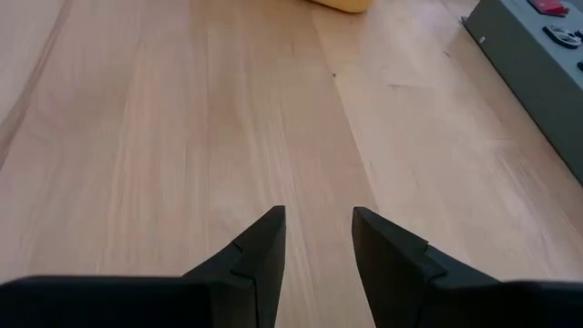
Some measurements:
Distance from the fingertips to the grey power strip located at [516, 35]: 283 mm.
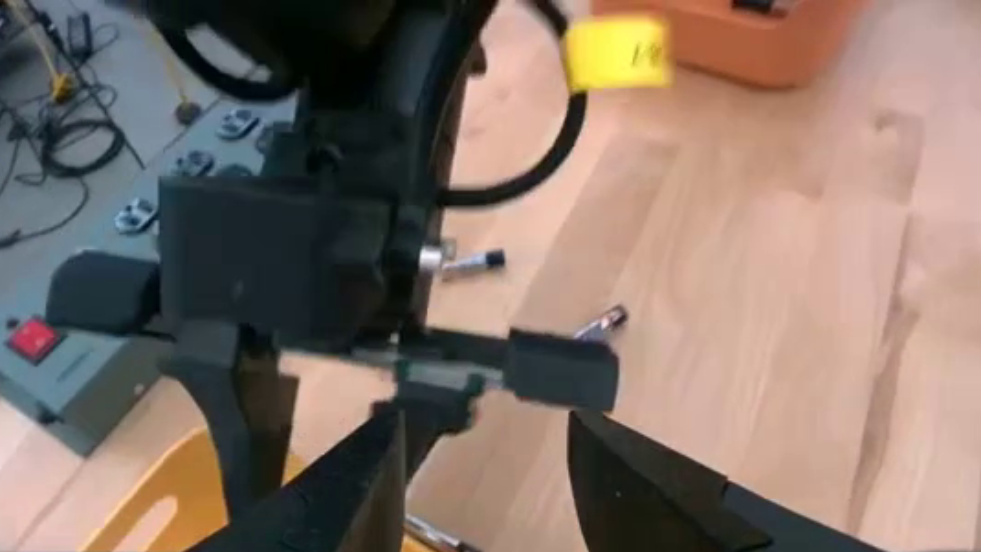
Distance from the fingertips to the grey power strip located at [74, 387]: 299 mm.
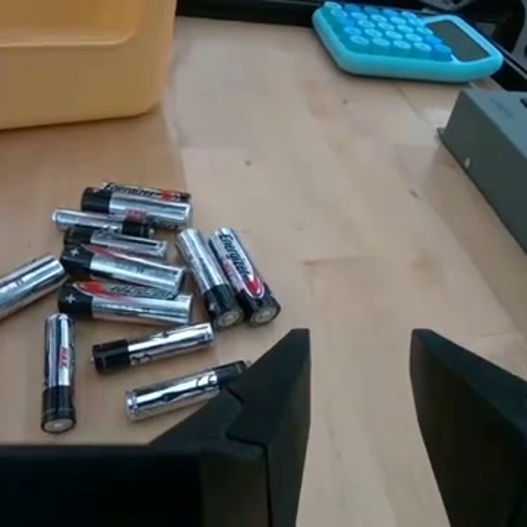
Distance from the fingertips to the blue calculator located at [387, 43]: 338 mm.
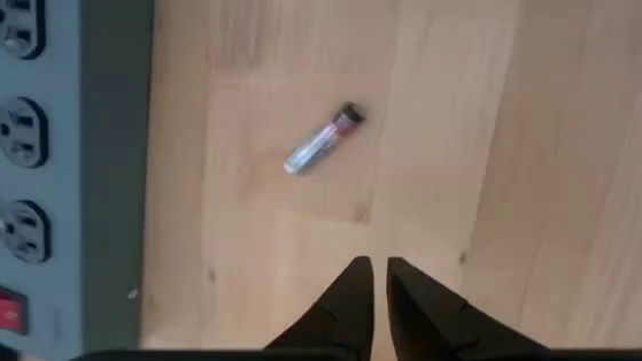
Distance from the fingertips to the grey power strip located at [66, 50]: 170 mm.
